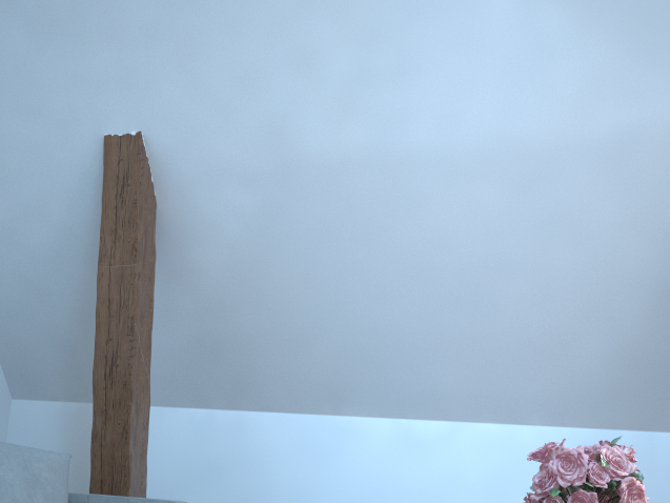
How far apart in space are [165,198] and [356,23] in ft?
3.25

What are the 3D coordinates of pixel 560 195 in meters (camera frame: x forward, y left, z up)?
(3.09, -0.75, 0.19)

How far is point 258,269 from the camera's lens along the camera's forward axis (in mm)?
3508

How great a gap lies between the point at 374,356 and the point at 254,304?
504 millimetres

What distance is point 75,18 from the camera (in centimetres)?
322

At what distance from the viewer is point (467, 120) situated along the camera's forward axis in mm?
3045

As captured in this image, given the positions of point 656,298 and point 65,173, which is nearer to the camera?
point 656,298

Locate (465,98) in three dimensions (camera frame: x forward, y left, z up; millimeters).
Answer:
(3013, -421, 494)

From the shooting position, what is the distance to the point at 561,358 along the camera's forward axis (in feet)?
11.0

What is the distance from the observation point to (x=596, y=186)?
9.97 ft

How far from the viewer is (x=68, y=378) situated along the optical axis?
13.1 ft

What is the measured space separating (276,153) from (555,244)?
1.02 m

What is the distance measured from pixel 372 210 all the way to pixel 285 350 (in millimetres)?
725

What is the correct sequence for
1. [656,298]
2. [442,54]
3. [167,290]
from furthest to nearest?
[167,290] > [656,298] > [442,54]

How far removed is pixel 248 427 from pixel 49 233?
111 centimetres

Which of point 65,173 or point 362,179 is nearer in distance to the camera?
point 362,179

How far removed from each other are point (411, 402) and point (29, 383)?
168cm

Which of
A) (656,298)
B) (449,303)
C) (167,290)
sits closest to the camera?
(656,298)

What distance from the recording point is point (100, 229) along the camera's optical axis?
11.1 feet

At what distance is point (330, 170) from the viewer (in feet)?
10.7

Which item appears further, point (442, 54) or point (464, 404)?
point (464, 404)

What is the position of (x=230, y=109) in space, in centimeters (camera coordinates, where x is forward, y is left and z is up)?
(323, 36, 49)

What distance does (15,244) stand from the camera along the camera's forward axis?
3729 mm
